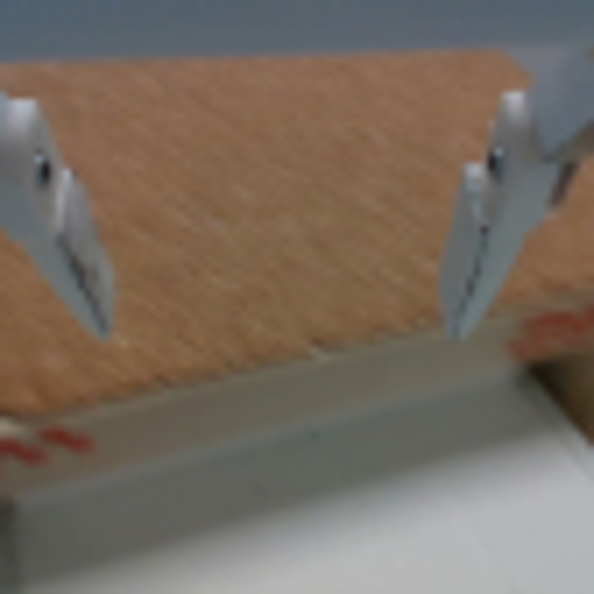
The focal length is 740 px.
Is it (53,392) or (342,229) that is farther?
(342,229)

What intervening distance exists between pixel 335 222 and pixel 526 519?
183mm

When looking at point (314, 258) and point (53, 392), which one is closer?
point (53, 392)

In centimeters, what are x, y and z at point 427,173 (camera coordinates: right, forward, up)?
(6.5, 39.2, 6.6)

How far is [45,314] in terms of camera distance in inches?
11.30

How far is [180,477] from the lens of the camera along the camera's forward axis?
385 millimetres

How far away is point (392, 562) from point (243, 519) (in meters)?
0.075

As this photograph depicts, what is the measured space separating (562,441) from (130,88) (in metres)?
0.313

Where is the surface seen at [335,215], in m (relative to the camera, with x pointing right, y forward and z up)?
(0.015, 0.356, 0.040)

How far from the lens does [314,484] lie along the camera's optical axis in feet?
1.277

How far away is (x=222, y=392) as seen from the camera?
29.0cm

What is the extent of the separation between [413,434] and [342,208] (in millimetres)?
140

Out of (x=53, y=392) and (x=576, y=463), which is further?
(x=576, y=463)

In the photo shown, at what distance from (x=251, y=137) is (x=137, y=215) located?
0.088 m

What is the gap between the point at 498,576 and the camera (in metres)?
0.360

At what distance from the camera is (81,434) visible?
273mm

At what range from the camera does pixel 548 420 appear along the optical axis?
434 millimetres

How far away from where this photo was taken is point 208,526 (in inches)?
14.41

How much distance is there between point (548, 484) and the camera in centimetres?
40.2

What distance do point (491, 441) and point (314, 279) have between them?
0.545 feet

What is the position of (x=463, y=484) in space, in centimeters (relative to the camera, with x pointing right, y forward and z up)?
(8.5, 39.8, -9.9)
